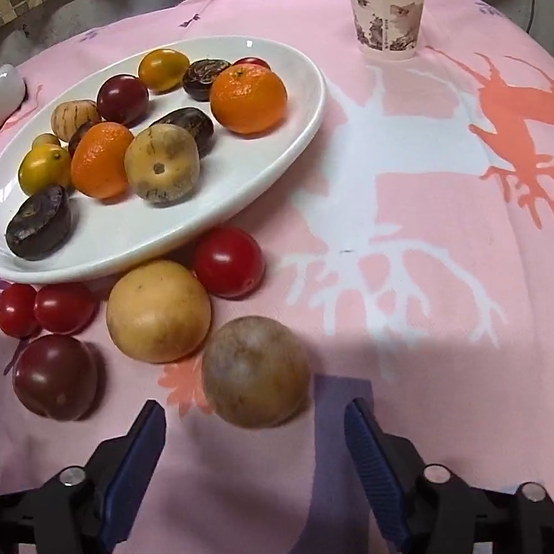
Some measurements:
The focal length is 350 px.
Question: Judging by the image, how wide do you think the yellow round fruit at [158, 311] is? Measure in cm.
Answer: 4.4 cm

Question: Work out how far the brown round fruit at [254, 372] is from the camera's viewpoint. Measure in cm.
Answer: 11.5 cm

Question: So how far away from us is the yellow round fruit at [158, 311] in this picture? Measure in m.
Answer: 0.133 m

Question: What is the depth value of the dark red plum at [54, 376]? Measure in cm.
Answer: 12.9 cm

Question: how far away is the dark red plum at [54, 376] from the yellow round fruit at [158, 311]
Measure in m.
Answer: 0.053 m

